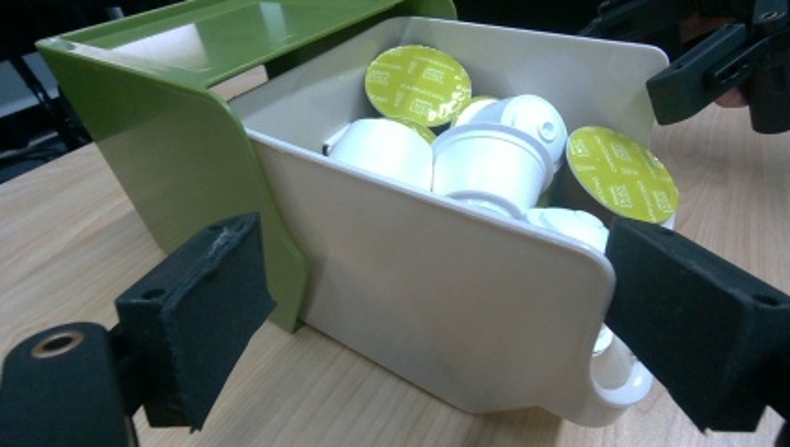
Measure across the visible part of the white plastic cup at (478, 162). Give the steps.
Physical size ~ 5.0 cm
Opposite edges: (432, 147), (547, 185)
Size in pixels = sqrt((547 - 432)**2 + (185 - 147)**2) = 121 px
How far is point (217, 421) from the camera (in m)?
0.173
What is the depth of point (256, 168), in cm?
12.8
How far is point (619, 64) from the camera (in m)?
0.173
